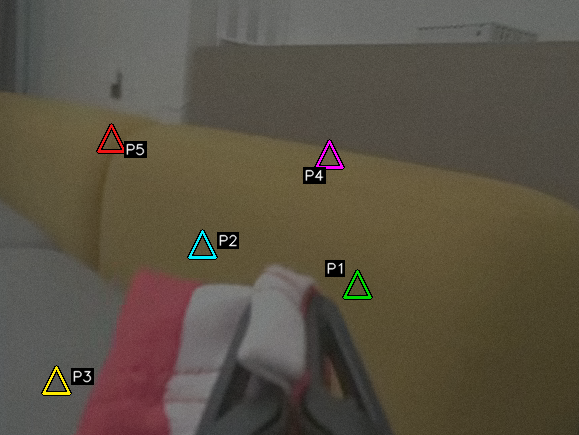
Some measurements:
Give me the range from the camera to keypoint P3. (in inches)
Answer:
about 32.5 inches
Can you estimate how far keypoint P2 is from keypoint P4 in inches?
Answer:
about 11.5 inches
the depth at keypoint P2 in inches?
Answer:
about 47.7 inches
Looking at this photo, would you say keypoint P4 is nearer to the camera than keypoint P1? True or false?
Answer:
false
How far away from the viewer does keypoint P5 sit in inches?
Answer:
about 65.7 inches
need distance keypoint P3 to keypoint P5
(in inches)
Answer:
about 37.3 inches
